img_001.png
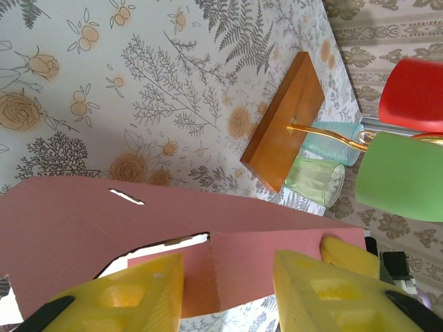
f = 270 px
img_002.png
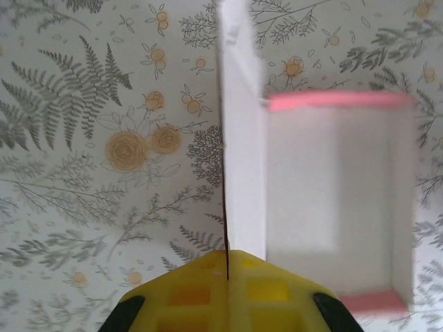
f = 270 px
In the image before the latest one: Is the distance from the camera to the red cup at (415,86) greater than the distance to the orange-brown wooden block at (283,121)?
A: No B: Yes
A
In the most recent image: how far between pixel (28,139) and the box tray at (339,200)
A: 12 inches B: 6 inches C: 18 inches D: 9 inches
A
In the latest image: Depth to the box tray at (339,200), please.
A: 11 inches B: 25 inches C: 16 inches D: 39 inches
A
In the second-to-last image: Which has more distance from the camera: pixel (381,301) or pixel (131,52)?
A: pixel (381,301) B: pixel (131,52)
B
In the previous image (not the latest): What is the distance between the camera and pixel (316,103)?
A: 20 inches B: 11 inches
A
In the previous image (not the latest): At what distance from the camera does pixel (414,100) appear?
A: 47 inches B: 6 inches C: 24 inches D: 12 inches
D
